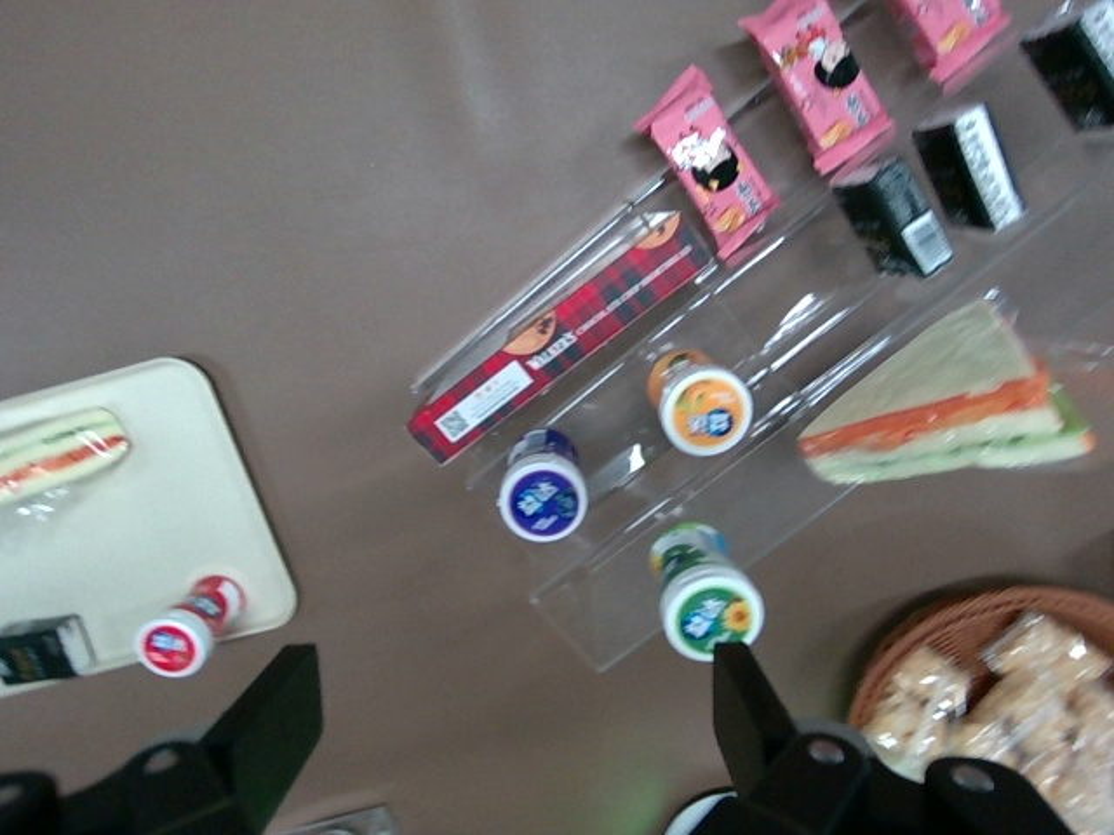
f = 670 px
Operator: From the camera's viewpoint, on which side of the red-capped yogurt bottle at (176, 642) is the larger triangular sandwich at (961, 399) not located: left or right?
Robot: Left
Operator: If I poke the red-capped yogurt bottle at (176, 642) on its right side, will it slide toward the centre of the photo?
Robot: No
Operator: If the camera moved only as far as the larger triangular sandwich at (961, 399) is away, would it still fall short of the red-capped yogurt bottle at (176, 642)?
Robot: Yes
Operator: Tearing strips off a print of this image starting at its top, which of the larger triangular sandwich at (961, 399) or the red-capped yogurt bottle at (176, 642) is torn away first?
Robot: The larger triangular sandwich
